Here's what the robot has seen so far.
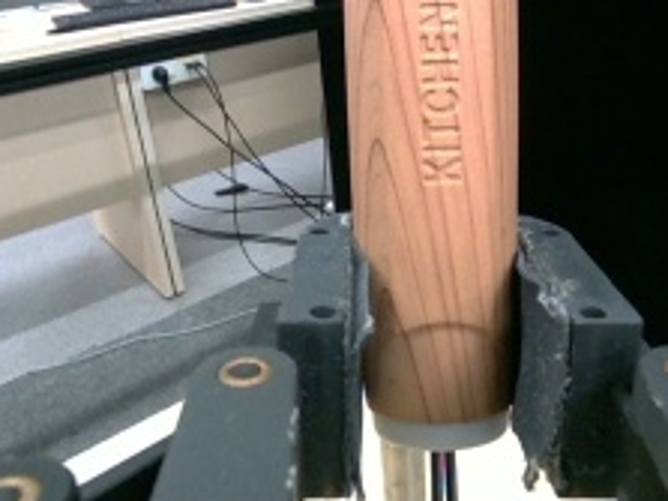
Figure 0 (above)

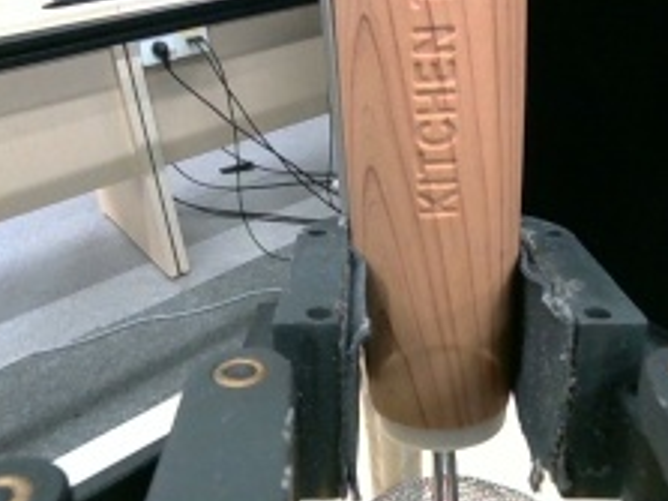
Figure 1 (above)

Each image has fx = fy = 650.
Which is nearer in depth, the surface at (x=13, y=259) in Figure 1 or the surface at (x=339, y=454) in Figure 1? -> It's the surface at (x=339, y=454) in Figure 1.
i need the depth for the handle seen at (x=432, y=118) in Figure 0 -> 3.5 inches or so.
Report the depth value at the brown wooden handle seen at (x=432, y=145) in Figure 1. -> Its depth is about 3.4 inches.
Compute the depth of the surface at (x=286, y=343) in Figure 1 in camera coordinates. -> Looks like 3.2 inches.
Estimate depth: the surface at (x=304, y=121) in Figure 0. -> 75.3 inches, roughly.
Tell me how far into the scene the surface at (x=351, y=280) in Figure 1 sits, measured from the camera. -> Estimated at 3.7 inches.
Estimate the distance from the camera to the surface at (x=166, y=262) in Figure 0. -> Roughly 73.6 inches.
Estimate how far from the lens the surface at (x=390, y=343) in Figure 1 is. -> Roughly 3.8 inches.
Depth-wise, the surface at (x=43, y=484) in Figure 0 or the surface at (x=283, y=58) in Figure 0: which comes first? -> Going with the surface at (x=43, y=484) in Figure 0.
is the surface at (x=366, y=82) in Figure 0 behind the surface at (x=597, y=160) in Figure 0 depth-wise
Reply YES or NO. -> NO
